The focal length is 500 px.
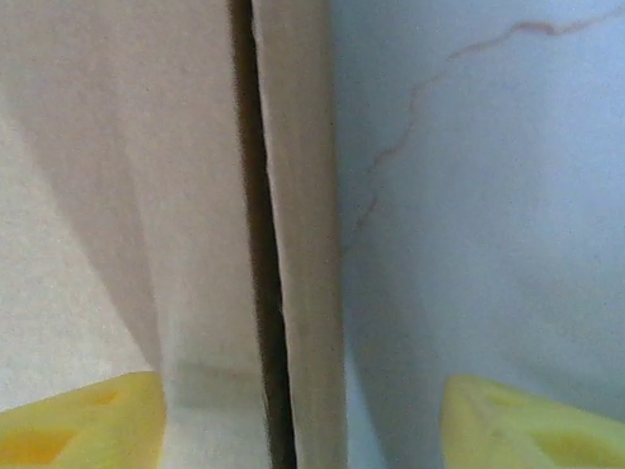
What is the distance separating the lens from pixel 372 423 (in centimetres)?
13.4

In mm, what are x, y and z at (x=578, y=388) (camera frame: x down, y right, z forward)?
(28, 48, 92)

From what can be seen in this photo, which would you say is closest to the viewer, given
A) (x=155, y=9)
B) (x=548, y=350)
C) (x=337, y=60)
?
(x=155, y=9)

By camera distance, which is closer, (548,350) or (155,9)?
(155,9)

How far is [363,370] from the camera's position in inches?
5.25

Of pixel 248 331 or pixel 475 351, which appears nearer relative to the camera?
pixel 248 331

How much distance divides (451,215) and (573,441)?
0.047m

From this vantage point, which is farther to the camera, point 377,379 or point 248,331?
point 377,379

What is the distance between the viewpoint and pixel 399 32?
10.7cm

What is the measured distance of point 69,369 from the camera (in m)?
0.099

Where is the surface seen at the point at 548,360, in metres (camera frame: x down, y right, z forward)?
(0.023, 0.044, 0.095)

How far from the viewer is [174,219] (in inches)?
3.21

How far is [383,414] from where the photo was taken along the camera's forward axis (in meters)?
0.131

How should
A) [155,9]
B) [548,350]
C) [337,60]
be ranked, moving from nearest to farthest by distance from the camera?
[155,9] < [548,350] < [337,60]

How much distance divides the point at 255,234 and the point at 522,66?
5.6 cm

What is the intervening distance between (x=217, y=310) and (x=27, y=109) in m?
0.048

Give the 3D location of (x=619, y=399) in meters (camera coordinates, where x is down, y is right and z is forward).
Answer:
(0.028, 0.052, 0.087)

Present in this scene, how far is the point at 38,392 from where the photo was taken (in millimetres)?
103

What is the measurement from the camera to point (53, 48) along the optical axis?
0.078m

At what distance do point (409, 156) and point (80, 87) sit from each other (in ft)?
0.221

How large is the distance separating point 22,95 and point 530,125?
0.089 metres

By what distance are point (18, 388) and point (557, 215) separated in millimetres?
113

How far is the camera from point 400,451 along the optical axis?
12.8 cm
